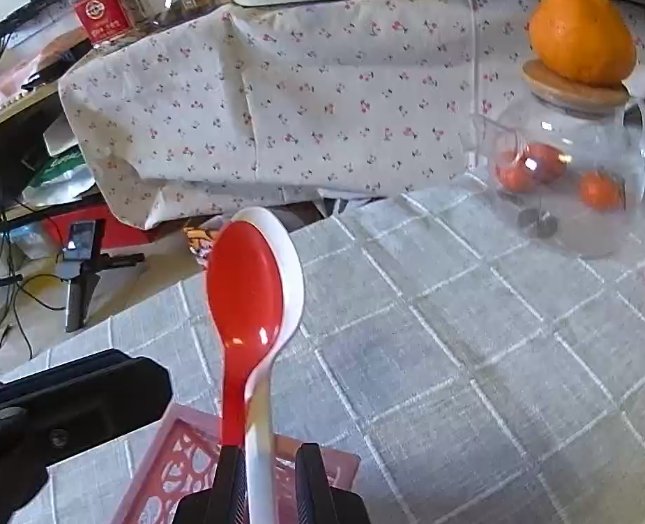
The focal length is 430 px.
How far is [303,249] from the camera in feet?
1.15

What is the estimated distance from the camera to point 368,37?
1.520 feet

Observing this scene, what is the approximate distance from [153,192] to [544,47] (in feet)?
1.95

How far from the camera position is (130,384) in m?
0.10

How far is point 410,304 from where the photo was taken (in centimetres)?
29.0

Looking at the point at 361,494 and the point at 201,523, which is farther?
the point at 361,494

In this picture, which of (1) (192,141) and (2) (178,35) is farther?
(1) (192,141)

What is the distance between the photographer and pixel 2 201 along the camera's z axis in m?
0.74

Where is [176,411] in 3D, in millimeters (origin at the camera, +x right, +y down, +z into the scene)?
(-55, 55, 147)

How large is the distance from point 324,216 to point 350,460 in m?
0.56

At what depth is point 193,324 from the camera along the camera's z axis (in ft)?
1.03

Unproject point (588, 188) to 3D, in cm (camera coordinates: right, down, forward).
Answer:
(23.1, -7.5, 32.3)

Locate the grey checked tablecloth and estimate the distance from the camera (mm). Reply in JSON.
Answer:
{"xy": [513, 402], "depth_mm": 225}

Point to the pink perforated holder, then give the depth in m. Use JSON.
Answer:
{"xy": [157, 503], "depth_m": 0.133}

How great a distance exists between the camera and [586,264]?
0.29m

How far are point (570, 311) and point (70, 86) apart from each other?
2.242 feet

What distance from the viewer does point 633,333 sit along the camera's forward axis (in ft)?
0.78

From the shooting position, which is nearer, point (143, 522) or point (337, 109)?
point (143, 522)

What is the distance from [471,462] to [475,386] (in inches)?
1.86
